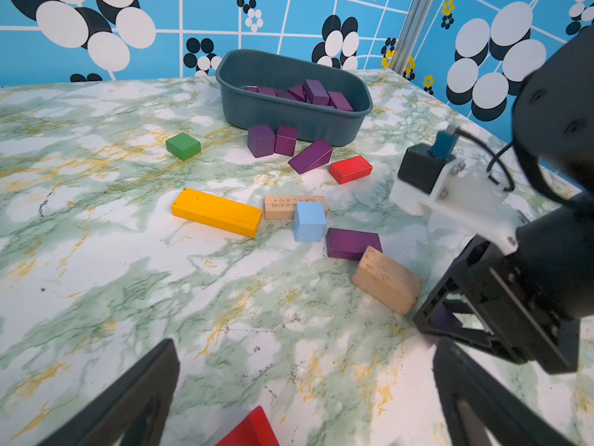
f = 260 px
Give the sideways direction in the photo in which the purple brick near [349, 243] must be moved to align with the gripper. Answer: left
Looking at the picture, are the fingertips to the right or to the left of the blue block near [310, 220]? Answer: left
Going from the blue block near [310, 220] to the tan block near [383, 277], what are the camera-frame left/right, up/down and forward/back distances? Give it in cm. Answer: 7.3 centimeters right, 5.2 centimeters down, 3.6 centimeters back
